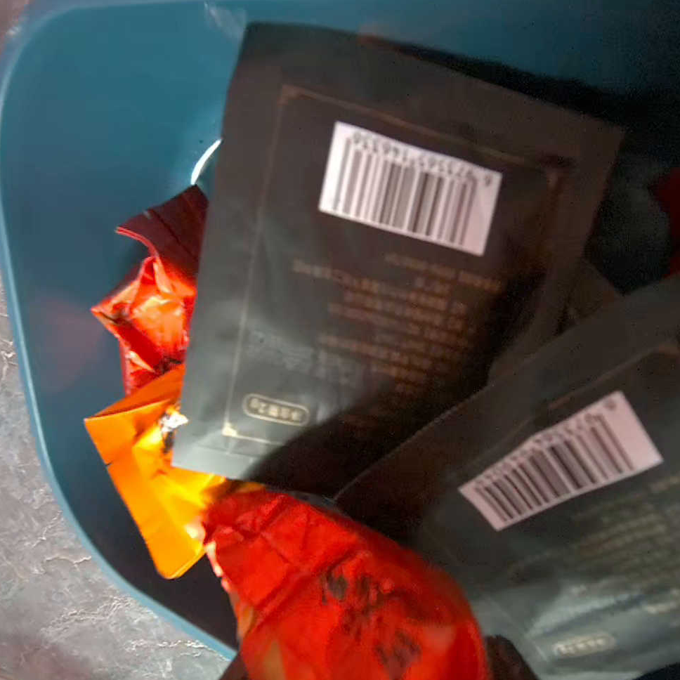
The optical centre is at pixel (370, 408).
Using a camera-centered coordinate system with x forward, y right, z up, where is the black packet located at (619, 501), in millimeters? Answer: (96, 51, -19)
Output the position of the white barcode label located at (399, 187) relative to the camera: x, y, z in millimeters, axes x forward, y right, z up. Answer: (102, 7, 43)
